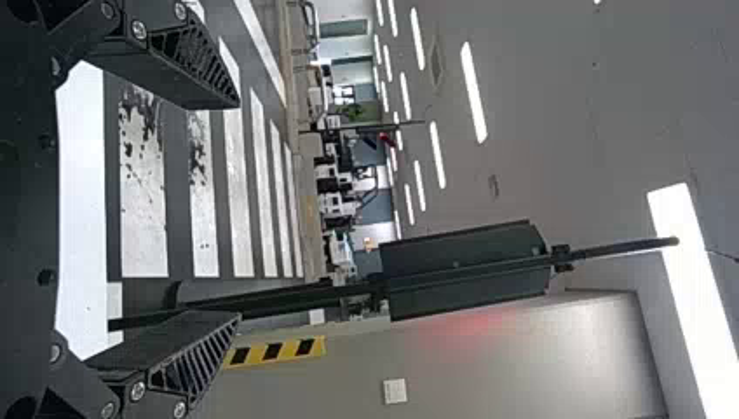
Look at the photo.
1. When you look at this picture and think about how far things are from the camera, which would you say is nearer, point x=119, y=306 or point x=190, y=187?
The closer one is point x=119, y=306.
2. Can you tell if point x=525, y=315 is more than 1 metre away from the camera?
Yep.
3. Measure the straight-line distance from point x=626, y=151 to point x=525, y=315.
roughly 1.14 metres
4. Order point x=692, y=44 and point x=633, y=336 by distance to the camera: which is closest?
Point x=692, y=44, by the look of it.
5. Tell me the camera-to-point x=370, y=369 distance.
It's roughly 2.17 metres from the lens.
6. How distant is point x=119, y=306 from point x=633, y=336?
About 2.74 metres.
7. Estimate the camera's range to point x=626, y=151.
Point x=626, y=151 sits about 2.22 metres away.
